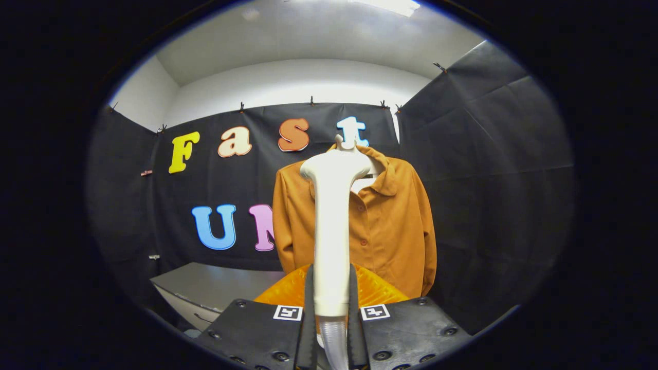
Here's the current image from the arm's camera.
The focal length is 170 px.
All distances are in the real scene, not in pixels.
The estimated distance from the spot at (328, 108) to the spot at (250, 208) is 94.8 cm.
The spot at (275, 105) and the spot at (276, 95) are 14.5 cm apart.
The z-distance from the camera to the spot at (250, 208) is 88.2 cm.
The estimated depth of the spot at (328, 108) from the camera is 108.9 cm.
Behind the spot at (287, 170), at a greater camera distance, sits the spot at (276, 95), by 58.8 cm.
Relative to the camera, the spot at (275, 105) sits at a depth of 99.7 cm.
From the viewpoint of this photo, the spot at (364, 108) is 116.3 cm away.
